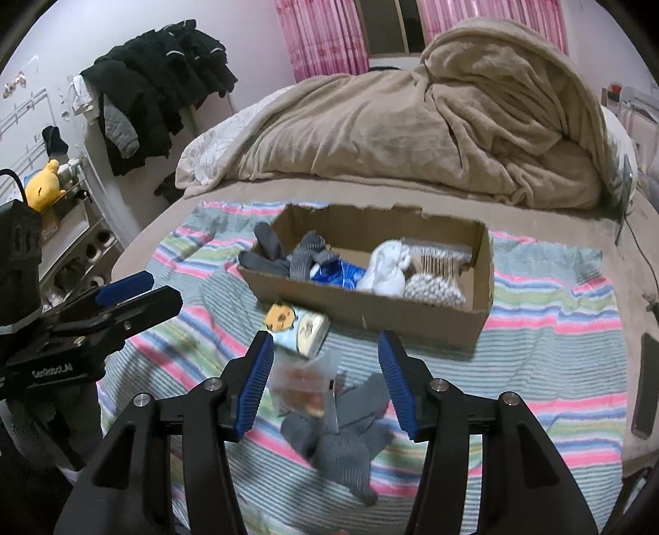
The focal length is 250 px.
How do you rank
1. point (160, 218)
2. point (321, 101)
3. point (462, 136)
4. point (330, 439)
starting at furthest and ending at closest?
point (160, 218) > point (321, 101) > point (462, 136) > point (330, 439)

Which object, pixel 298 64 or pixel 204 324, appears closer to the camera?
pixel 204 324

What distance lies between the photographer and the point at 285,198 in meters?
0.543

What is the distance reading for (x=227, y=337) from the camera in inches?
11.18

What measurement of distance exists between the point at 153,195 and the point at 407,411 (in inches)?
79.26

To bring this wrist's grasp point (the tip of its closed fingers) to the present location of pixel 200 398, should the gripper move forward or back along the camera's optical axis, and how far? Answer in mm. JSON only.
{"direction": "back", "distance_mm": 63}

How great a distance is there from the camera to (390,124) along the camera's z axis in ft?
1.448

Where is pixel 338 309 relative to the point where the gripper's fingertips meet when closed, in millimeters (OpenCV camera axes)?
(11, 1, 112)

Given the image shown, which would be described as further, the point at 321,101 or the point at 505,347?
the point at 321,101

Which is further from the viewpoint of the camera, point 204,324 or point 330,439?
point 204,324

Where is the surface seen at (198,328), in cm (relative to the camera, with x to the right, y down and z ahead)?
(-14.9, 6.9, 26.4)

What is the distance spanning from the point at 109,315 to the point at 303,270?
0.220 metres

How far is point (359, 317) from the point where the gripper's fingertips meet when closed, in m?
0.113

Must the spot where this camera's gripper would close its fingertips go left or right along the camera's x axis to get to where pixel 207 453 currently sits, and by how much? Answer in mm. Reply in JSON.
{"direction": "left", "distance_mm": 31}

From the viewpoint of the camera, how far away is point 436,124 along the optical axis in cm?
40.6

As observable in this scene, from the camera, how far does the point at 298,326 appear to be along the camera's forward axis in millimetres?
247

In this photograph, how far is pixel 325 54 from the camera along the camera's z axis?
6.772 feet

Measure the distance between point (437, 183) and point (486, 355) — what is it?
378 mm

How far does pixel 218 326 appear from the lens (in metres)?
0.284

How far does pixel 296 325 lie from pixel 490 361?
197 mm

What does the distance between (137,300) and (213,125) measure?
6.540 ft

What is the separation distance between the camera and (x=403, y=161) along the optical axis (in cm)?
45.9

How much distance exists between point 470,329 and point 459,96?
458 millimetres

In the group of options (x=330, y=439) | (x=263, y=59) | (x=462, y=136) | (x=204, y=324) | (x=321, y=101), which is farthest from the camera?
(x=263, y=59)

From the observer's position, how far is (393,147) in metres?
0.455

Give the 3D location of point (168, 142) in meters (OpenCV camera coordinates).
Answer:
(-0.843, -0.686, 1.044)

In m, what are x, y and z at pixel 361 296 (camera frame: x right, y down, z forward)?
(0.029, 0.022, 0.209)
